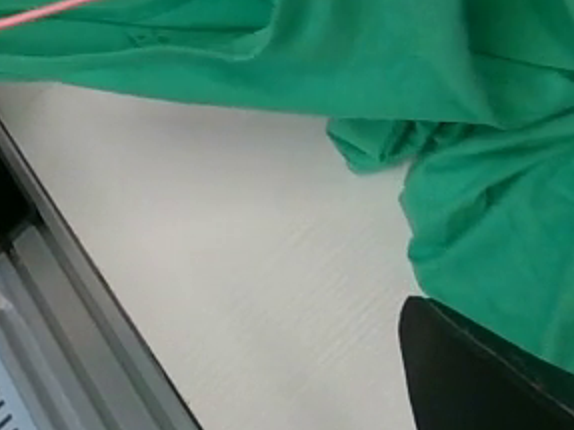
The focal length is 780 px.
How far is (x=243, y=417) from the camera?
449 millimetres

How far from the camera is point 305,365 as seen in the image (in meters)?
0.447

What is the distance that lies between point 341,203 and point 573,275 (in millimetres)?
138

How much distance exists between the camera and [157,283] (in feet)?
1.637

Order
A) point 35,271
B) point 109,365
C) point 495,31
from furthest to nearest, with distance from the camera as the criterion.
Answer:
1. point 35,271
2. point 109,365
3. point 495,31

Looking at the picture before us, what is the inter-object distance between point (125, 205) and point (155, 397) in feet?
0.444

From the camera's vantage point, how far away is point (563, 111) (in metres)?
0.402

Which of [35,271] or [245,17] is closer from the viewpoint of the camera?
[245,17]

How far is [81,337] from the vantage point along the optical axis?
503mm

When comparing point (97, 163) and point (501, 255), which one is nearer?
point (501, 255)

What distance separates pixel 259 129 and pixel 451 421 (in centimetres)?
40.0

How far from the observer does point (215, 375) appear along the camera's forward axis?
463mm

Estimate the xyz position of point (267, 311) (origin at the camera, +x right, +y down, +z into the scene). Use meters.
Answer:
(-0.013, 0.057, 0.467)

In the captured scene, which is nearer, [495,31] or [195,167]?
[495,31]

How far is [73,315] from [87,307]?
0.011 m

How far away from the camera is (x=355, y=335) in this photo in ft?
1.456

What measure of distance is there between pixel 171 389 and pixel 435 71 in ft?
0.808

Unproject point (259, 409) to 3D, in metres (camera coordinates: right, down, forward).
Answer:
(-0.017, 0.111, 0.447)

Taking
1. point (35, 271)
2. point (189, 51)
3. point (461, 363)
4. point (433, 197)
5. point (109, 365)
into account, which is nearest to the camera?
point (461, 363)

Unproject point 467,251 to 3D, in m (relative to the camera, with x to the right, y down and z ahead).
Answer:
(0.093, 0.019, 0.422)

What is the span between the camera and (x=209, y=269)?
0.489 m

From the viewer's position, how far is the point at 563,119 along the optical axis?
0.401 meters

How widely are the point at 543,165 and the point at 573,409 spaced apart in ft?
1.073
